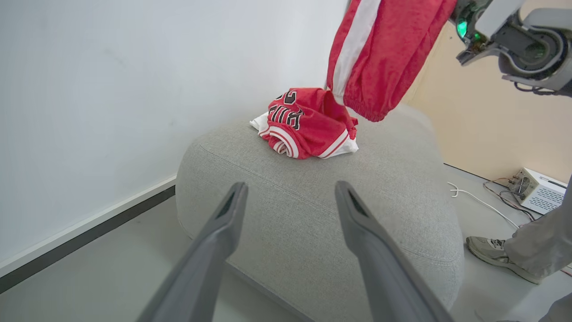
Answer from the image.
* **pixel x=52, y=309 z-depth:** 40 cm
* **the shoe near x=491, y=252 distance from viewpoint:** 74 cm
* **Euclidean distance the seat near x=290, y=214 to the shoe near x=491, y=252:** 85 cm
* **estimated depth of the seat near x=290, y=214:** 35 cm
